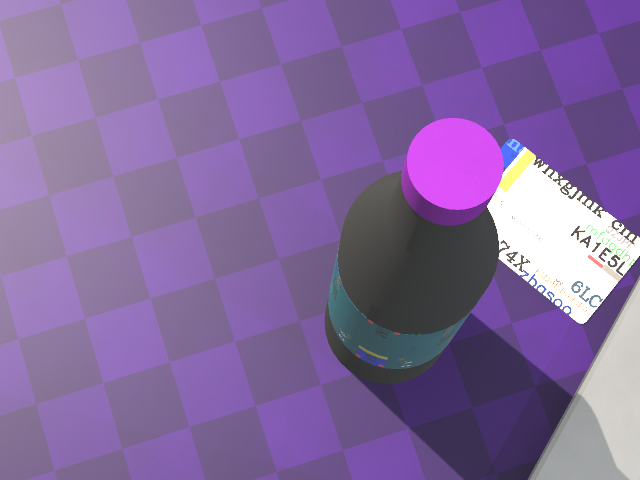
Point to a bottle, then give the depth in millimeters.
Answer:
(416,254), 448 millimeters

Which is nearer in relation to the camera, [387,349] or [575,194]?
[387,349]

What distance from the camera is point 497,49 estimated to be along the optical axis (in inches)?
26.14

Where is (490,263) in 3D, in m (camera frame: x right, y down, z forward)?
(0.063, 0.009, 0.479)

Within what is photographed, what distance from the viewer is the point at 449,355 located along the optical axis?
0.620 meters

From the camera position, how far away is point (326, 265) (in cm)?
62.9

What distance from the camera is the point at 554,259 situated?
63.4cm

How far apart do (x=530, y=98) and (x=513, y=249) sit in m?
0.080

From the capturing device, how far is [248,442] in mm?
605

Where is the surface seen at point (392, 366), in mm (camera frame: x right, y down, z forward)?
(32, 56, 571)

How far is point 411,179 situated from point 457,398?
0.238 meters

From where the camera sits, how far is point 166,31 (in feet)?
2.162

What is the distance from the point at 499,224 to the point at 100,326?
0.199 metres

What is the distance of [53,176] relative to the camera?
63.6 cm

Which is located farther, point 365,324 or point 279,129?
point 279,129

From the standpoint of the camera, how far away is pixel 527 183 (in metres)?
0.644

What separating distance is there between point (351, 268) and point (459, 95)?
202 millimetres

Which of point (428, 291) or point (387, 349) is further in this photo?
point (387, 349)
